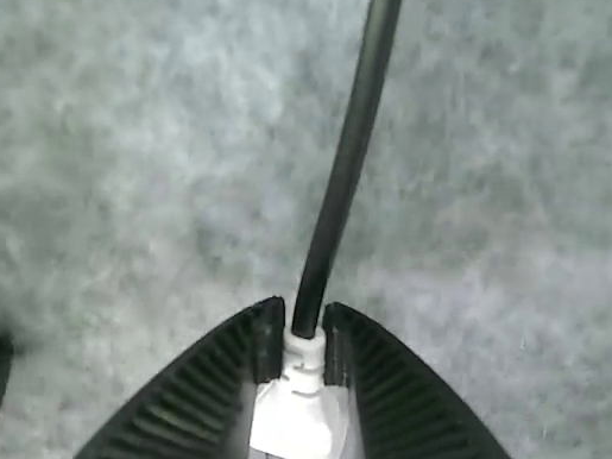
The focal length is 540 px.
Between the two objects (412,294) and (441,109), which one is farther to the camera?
(412,294)

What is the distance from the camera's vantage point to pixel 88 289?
150 millimetres

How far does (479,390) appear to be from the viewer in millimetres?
160

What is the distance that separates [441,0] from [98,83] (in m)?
0.078

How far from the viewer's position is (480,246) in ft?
0.451

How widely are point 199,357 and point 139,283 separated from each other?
0.162 feet

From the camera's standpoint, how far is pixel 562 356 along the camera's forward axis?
152 mm

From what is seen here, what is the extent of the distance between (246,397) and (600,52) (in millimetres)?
102

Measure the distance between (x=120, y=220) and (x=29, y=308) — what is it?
0.042 metres

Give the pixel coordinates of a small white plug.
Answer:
(301, 415)

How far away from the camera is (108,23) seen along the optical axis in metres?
0.118

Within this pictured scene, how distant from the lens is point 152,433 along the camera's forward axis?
8.8 cm

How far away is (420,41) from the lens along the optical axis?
11.5 centimetres

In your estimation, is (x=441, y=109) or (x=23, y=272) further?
(x=23, y=272)

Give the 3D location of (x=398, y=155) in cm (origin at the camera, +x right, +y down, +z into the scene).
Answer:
(2.2, -1.8, 12.7)

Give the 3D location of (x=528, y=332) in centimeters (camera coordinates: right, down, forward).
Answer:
(6.2, 2.9, 14.9)

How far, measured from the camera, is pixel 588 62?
115 mm

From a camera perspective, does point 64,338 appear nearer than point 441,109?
No
